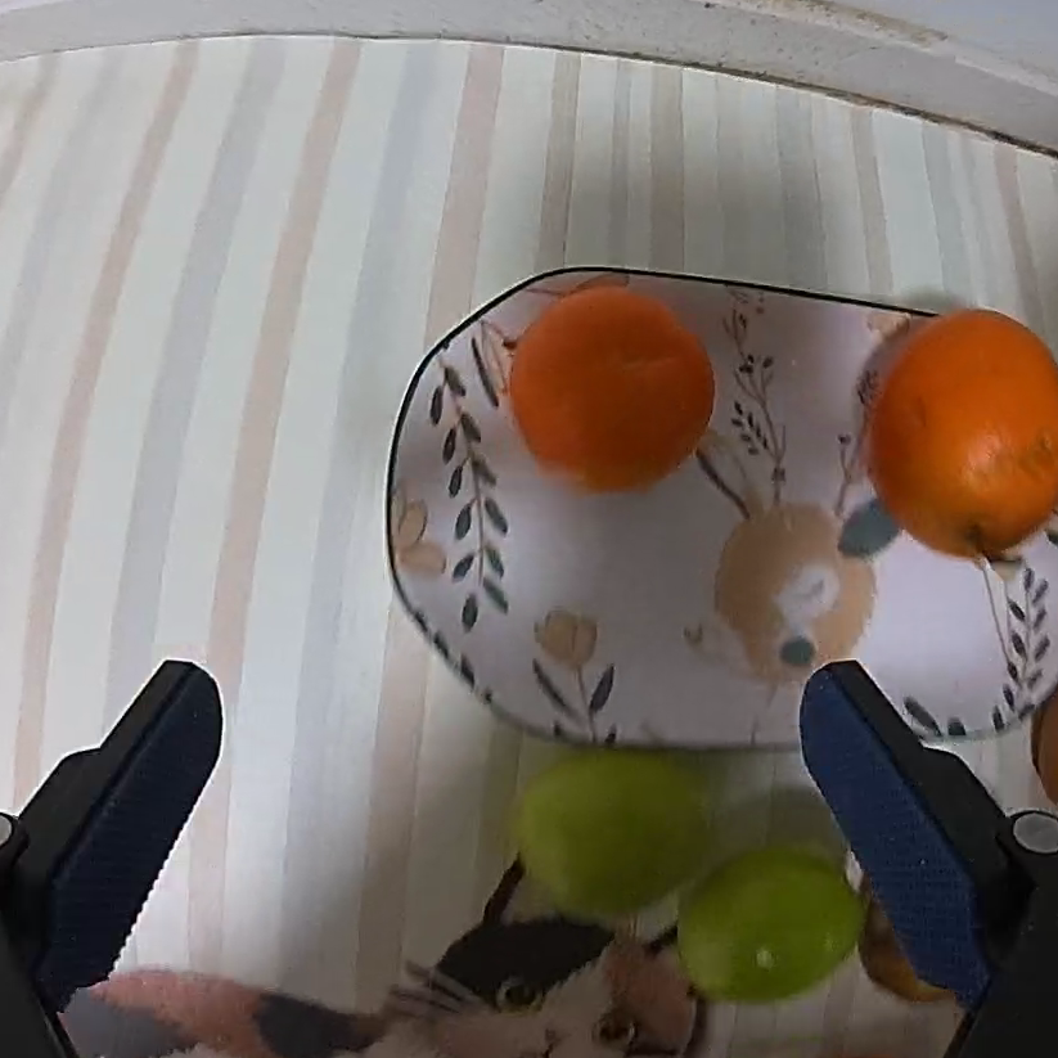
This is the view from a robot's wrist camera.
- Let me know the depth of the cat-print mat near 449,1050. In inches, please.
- Its depth is about 8.8 in.
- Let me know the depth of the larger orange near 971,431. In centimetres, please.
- About 20.9 cm.
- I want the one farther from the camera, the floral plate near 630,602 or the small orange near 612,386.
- I think the floral plate.
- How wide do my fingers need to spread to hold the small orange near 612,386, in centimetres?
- About 6.2 cm, judging by the image.
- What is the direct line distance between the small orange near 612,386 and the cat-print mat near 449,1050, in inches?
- 9.6 in
